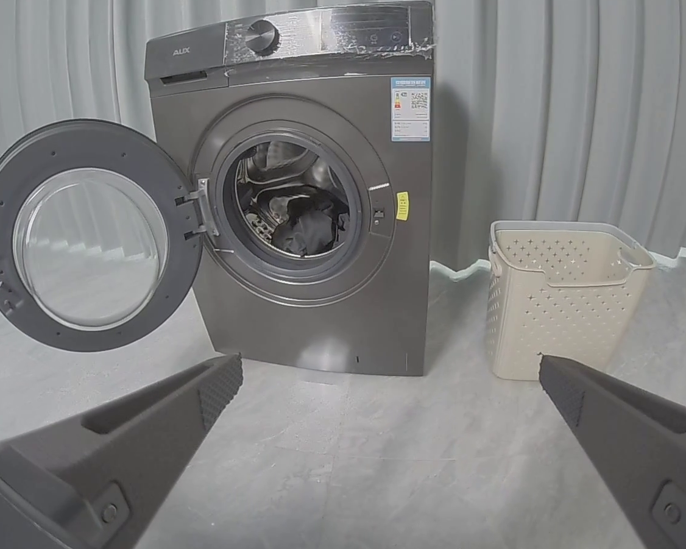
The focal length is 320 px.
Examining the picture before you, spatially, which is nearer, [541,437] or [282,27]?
[282,27]

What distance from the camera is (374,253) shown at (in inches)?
24.85

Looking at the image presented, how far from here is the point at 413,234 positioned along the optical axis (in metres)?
0.59

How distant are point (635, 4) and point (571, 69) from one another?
0.37 metres

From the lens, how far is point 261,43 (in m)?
0.44

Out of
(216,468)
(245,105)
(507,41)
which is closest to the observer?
(245,105)

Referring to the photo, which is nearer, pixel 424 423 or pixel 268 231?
pixel 424 423

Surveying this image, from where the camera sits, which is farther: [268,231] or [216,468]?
[268,231]

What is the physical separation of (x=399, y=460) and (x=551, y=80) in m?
1.18

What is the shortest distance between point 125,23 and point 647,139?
2.12 meters

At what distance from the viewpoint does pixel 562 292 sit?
57.9cm

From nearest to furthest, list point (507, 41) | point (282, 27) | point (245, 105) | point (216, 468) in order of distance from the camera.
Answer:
point (282, 27)
point (245, 105)
point (216, 468)
point (507, 41)

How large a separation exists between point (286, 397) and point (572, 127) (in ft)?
4.01

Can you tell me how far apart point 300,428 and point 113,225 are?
1.40m

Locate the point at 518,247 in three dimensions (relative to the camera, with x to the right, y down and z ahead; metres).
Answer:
(0.477, -0.058, 0.787)

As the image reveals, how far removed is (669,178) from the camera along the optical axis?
0.82m

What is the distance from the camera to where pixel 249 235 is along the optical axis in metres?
0.74

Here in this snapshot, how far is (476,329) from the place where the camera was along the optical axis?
93.0cm

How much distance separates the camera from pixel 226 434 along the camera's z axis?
0.71 meters

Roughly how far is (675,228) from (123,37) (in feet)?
8.11

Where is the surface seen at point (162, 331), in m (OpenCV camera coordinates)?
(-0.609, 0.212, 1.030)

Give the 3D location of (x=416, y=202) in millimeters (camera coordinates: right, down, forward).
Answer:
(132, -128, 552)

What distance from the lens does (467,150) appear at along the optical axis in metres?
0.94
